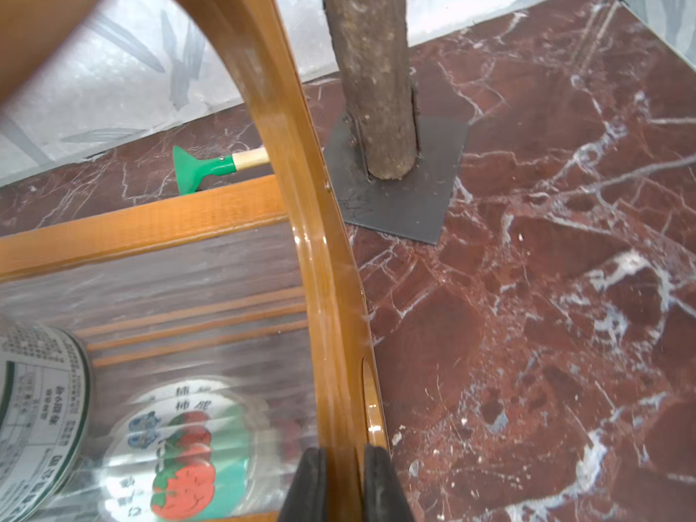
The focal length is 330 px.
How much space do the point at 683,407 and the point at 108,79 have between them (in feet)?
2.071

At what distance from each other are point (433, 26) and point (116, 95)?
421 mm

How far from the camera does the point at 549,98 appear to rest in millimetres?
372

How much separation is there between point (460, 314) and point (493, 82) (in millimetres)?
267

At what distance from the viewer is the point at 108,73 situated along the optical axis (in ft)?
1.324

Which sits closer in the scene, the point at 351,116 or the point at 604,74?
the point at 351,116

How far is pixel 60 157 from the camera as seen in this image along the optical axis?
1.527 ft

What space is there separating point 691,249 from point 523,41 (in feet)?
0.927

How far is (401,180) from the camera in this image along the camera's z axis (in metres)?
0.348

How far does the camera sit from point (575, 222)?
0.307 meters

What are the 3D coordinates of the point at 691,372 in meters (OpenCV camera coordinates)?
(0.253, 0.076, 0.245)

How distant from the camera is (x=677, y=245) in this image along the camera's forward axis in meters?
0.286

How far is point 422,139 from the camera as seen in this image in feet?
1.206

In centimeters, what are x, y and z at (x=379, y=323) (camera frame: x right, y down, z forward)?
(2.7, 5.1, 29.0)

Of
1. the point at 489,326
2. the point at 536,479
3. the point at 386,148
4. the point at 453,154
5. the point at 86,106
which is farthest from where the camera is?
the point at 86,106

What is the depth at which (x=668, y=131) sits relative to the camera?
13.13 inches

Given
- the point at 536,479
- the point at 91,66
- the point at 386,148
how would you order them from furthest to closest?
the point at 91,66 > the point at 386,148 > the point at 536,479

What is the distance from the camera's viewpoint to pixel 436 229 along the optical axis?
320mm

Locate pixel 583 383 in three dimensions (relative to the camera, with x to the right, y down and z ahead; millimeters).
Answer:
(178, 87, 252)

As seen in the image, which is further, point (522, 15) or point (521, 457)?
point (522, 15)

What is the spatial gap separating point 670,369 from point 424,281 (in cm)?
18.9

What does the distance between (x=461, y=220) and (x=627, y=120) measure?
0.201 meters

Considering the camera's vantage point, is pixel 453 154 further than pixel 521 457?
Yes
